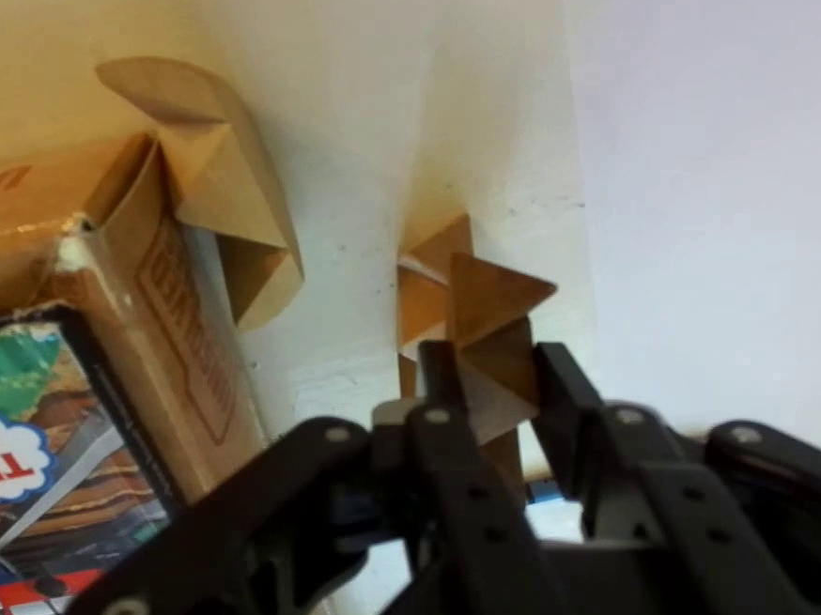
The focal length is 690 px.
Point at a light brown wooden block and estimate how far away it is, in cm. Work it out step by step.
Pixel: (219, 168)
Endpoints: (153, 57), (289, 302)
Size in pixels = sqrt((289 - 153)^2 + (302 - 57)^2) = 280 px
Real size: about 6.6 cm
Depth = focal length * real size / size in pixels = 690 * 6.6 / 280 = 16.3 cm
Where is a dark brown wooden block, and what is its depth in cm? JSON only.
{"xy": [498, 299], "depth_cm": 17.3}
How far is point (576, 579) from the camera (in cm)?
8.9
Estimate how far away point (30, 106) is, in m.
0.171
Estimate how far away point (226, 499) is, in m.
0.102
